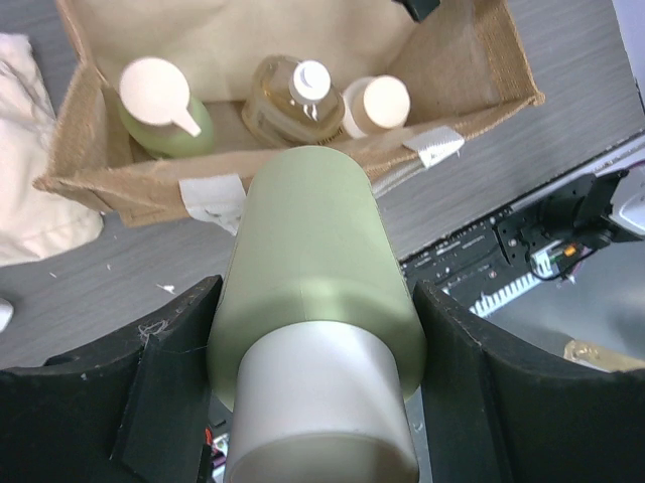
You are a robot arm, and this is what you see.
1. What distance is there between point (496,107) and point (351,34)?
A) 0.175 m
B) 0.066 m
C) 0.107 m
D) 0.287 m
A
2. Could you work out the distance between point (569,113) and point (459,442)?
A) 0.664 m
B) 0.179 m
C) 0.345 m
A
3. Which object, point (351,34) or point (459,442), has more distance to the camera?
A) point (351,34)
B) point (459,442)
A
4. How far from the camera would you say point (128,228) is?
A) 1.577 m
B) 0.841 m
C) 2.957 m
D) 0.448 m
D
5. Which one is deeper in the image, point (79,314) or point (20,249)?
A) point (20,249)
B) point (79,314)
B
